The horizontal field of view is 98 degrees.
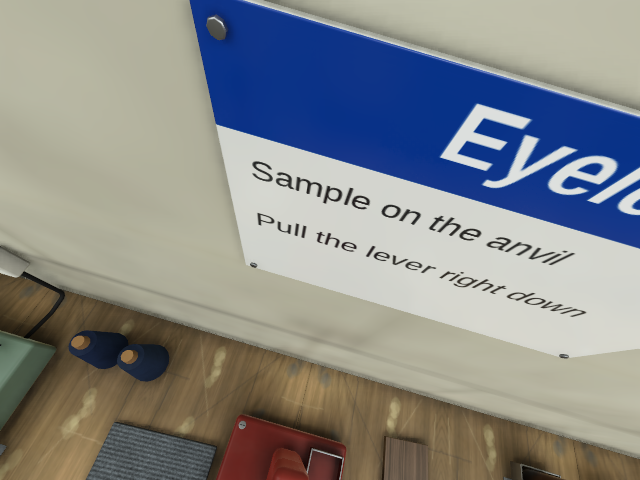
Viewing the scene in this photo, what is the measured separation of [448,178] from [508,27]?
4.6 cm

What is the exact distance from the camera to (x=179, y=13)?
0.083m

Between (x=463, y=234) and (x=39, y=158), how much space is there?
0.815ft

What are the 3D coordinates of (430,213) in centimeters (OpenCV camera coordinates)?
(4.8, -1.2, 12.2)

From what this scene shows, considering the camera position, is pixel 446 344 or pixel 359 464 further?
pixel 359 464

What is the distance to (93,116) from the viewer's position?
0.425ft

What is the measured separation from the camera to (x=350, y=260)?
0.579 feet

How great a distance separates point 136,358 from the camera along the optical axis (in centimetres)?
50.3

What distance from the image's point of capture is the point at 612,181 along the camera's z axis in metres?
0.089

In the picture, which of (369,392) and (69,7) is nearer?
(69,7)

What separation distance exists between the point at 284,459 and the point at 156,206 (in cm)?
41.9

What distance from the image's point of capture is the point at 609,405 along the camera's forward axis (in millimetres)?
326

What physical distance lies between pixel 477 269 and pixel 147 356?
58.1 centimetres

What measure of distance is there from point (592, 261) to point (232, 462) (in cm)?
60.6

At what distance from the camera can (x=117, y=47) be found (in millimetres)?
97

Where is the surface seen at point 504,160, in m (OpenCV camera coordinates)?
(0.061, -0.026, 0.092)

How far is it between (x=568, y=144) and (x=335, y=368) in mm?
635

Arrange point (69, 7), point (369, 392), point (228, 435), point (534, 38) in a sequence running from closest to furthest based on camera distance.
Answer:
point (534, 38), point (69, 7), point (228, 435), point (369, 392)

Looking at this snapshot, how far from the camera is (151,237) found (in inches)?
9.39

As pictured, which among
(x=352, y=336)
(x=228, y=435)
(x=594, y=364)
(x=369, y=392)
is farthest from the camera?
(x=369, y=392)

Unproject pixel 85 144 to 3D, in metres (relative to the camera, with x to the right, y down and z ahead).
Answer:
(-0.125, -0.051, 0.149)

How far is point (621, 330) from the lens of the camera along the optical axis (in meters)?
0.166

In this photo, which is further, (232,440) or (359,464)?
(359,464)
